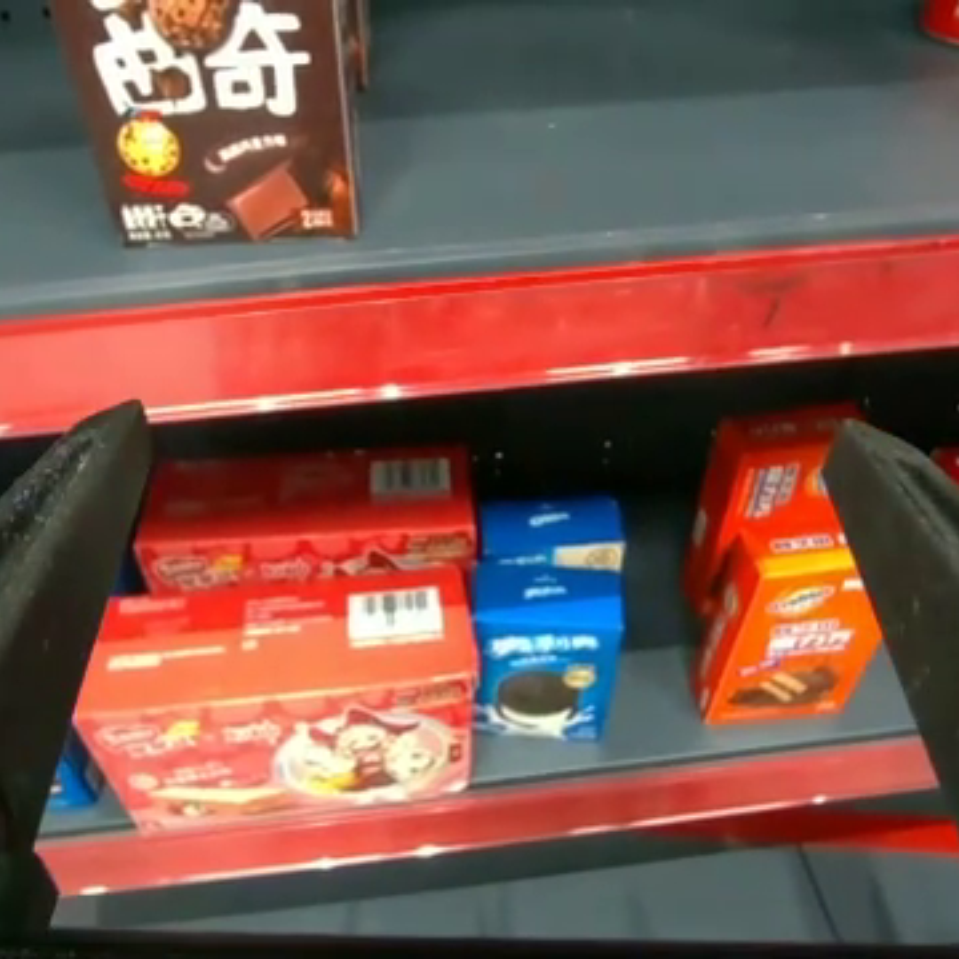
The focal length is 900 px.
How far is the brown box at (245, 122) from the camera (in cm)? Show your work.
Real size ≈ 8.7 cm
Edges: (89, 122), (352, 122)
Apparent size = 352 - 89 = 263 px
Depth = focal length * real size / apparent size = 900 * 8.7 / 263 = 29.8 cm
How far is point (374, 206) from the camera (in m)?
0.344
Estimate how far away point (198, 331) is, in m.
0.307
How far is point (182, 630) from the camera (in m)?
0.539
